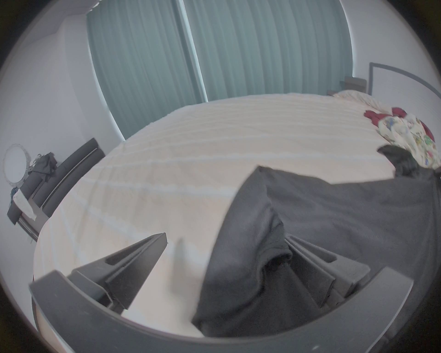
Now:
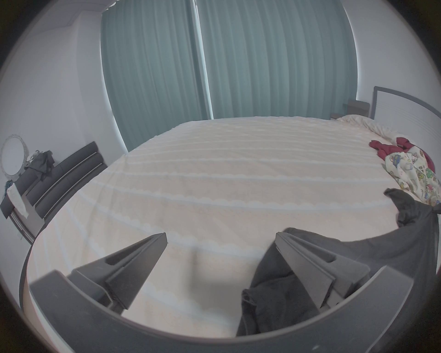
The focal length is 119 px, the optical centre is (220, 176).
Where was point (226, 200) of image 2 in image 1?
[207, 155]
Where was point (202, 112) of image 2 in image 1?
[196, 97]
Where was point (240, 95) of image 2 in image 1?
[233, 78]
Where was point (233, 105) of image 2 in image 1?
[227, 89]
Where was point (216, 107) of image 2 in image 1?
[210, 91]
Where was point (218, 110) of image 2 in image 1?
[212, 94]
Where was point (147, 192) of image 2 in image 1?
[140, 162]
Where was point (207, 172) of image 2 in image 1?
[194, 139]
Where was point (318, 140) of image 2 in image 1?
[307, 110]
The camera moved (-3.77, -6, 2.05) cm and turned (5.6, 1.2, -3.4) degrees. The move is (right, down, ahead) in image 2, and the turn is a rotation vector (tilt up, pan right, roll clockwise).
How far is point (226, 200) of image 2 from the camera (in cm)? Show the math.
Match in image 1: (207, 155)
Lens distortion: small
With the camera's turn undone = (207, 155) rotated by (-5.6, -1.2, 3.4) degrees = (206, 166)
Shift in y = 166 - 200 = -34 px
Pixels from centre = 166 - 176 = -10 px
Depth = (focal length · move down - pixels from centre · move ahead) / shift = (119 · (-6) - (-10) · 2.05) / (-34) = (-714 - (-20.5)) / (-34) = -693.5 / (-34) = 20.4 cm
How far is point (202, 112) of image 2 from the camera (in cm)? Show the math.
Match in image 1: (196, 97)
Lens distortion: too large to triangulate
Estimated depth ≈ 123.4 cm
